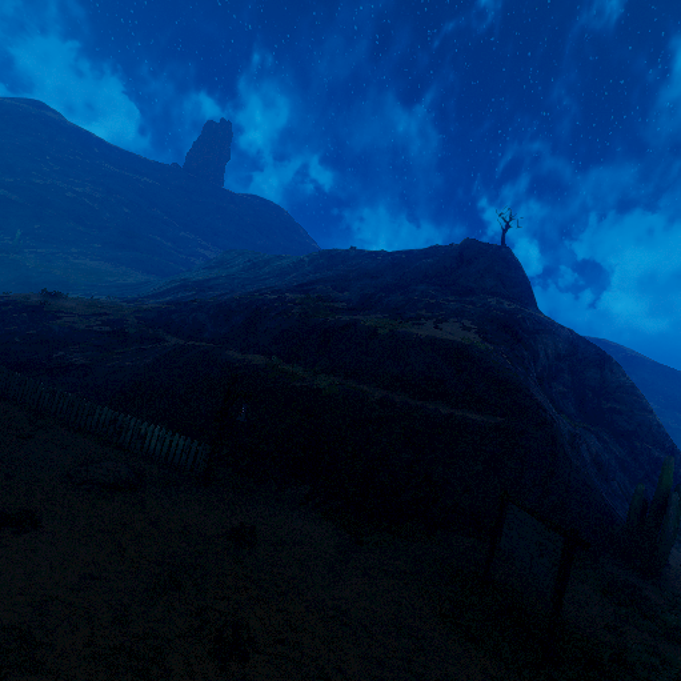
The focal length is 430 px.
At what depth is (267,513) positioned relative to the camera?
10.4 metres

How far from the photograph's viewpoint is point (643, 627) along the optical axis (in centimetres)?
919

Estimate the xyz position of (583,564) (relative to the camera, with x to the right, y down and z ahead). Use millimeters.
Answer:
(7644, 7035, 12586)

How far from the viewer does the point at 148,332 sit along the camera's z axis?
26.3 metres

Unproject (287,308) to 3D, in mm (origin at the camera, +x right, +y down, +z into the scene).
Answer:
(-3243, -1966, 27208)

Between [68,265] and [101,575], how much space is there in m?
92.0

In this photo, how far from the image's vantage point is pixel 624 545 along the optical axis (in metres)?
14.9

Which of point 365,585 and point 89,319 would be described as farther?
point 89,319

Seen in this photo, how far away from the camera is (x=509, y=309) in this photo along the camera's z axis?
101 feet

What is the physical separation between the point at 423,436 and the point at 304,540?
6015mm

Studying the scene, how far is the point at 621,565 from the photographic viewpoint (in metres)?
13.6

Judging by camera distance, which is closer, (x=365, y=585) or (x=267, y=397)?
(x=365, y=585)

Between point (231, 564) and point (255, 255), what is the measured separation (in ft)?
232

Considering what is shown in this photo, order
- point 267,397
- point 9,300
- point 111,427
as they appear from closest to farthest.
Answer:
point 111,427 < point 267,397 < point 9,300

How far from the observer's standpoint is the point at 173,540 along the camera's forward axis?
8200 millimetres

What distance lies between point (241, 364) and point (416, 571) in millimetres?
10523

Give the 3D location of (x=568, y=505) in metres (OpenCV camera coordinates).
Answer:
(8.17, 5.90, 14.44)

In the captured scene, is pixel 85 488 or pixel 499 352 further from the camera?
pixel 499 352

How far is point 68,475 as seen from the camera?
33.7ft

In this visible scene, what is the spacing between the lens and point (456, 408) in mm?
16303

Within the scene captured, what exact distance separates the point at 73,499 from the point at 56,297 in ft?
91.5

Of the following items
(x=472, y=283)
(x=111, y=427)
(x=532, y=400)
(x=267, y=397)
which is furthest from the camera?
(x=472, y=283)

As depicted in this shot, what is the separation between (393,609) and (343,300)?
85.7 ft
